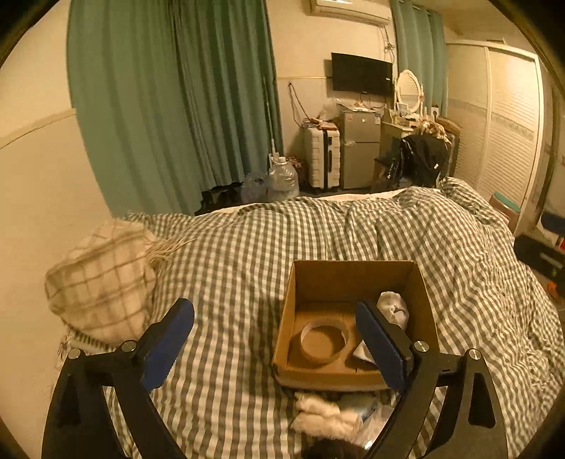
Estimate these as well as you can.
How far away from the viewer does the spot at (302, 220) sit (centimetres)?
about 55 cm
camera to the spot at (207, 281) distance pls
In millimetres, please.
about 368 mm
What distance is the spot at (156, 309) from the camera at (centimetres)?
about 34 cm
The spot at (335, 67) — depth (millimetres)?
about 1628 mm
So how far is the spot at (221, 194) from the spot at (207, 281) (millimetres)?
about 2042 mm
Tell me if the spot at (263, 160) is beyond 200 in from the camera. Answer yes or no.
no
